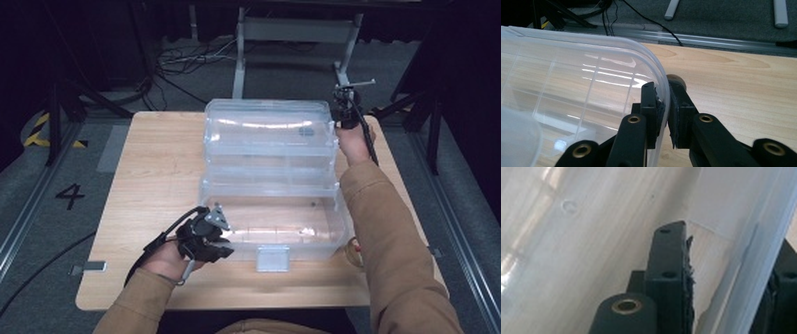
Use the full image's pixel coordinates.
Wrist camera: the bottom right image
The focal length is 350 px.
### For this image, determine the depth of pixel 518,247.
Looks like 17.1 centimetres.

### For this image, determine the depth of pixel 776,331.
Looks like 8.1 centimetres.

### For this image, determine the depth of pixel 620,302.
Looks like 8.0 centimetres.

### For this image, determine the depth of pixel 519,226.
Looks like 17.4 centimetres.

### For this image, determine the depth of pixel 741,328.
Looks like 7.8 centimetres.

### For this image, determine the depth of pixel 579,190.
Looks like 17.7 centimetres.

